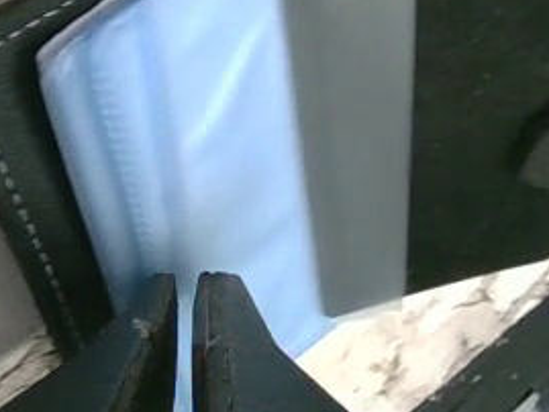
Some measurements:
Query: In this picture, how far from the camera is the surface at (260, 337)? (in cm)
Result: 11.1cm
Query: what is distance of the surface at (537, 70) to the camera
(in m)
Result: 0.172m
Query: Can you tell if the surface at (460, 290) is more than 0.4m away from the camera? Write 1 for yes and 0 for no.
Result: 0
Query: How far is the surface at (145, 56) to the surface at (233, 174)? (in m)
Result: 0.029m
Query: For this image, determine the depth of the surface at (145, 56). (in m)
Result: 0.126m
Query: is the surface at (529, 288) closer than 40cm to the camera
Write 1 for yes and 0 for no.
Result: 1
